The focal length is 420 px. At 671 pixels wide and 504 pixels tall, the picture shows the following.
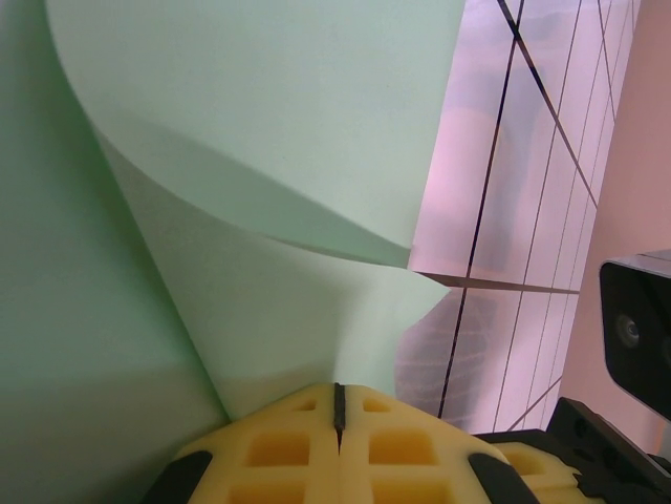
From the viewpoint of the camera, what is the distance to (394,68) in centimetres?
10.0

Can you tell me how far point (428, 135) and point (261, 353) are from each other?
7.8cm

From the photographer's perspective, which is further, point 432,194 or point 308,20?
point 432,194

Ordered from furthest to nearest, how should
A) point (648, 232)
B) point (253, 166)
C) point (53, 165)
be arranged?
point (648, 232) → point (253, 166) → point (53, 165)

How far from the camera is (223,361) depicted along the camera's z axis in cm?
7.3

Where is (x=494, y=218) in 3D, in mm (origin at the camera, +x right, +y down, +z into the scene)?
(70, -15, 179)

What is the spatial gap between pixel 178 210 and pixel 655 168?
1.974ft

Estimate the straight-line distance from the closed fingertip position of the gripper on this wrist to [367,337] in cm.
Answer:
2.2

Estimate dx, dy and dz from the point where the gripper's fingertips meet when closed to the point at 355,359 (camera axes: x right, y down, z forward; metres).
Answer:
(0.004, -0.007, 0.013)

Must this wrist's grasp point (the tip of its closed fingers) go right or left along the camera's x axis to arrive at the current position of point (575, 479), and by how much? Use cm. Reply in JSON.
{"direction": "right", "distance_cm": 6.5}

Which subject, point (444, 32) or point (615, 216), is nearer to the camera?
point (444, 32)

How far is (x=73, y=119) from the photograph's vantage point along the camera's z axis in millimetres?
49

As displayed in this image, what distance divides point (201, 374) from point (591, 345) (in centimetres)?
56.0

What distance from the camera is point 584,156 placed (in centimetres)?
34.6

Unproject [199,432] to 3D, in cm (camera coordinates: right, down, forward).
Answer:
(-2.3, 3.1, 7.2)

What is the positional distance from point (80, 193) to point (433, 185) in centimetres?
9.9

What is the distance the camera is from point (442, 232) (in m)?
0.14

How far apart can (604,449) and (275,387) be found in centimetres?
11.6

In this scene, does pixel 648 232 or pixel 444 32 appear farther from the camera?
pixel 648 232

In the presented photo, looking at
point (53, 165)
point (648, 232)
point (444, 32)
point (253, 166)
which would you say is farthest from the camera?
point (648, 232)

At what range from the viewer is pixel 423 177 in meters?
0.12

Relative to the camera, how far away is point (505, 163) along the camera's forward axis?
17.9cm

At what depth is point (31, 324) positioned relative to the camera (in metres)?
0.05

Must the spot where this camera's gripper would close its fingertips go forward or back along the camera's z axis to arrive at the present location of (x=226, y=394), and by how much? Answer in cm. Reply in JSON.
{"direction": "back", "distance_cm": 1.8}

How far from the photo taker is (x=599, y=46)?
0.31m

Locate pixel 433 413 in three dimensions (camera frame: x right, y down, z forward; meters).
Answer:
(0.039, 0.062, 0.161)
